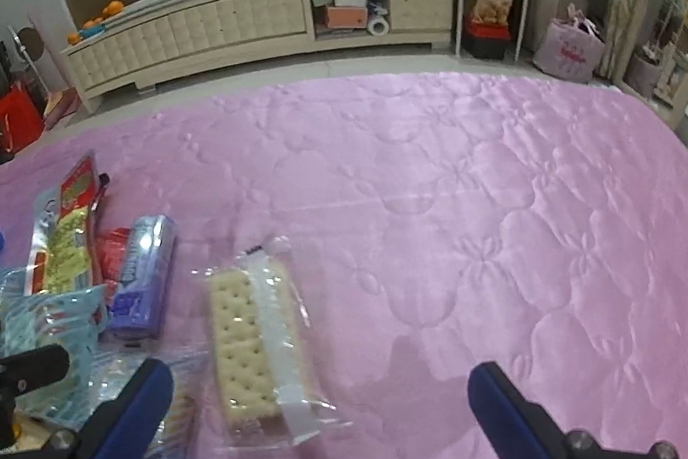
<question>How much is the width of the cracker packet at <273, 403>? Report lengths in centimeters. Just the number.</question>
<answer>4.6</answer>
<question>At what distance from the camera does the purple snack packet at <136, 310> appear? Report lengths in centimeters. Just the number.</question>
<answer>17.2</answer>
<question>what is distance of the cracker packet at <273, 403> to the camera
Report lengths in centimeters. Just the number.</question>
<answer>14.9</answer>
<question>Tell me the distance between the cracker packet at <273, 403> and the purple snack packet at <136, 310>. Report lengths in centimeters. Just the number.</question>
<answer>8.8</answer>
